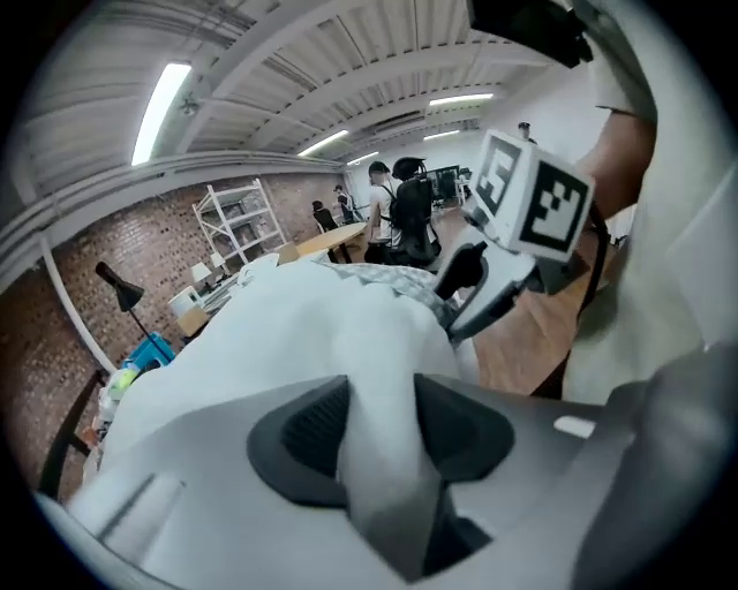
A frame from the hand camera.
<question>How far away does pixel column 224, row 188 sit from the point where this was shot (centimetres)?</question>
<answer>Approx. 224.8 cm.</answer>
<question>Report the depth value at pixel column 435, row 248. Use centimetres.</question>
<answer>Approx. 150.7 cm.</answer>
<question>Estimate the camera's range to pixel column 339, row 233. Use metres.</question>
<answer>Approx. 1.755 m.</answer>
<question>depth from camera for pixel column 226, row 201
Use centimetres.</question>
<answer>Approx. 208.0 cm.</answer>
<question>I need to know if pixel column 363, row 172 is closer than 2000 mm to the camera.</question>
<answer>No.</answer>
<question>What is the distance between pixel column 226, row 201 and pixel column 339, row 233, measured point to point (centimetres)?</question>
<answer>Approx. 214.4 cm.</answer>
